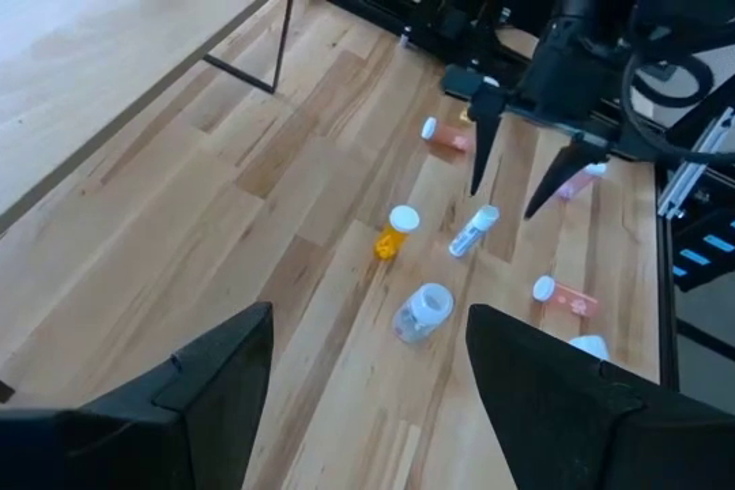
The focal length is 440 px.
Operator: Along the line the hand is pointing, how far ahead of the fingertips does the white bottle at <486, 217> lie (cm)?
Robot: 30.4 cm
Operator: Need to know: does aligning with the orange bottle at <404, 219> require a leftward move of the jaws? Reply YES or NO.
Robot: NO
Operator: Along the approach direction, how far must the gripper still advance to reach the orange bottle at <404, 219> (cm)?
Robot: 29.0 cm
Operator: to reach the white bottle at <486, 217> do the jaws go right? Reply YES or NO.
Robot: YES
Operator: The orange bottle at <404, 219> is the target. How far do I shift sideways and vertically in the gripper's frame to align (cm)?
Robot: right 4.8 cm, down 5.7 cm
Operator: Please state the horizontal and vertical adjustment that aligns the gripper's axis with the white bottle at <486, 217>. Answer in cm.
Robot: right 12.7 cm, down 5.8 cm
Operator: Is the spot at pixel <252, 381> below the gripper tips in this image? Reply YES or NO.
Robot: YES
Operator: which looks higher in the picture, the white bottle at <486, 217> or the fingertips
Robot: the white bottle at <486, 217>
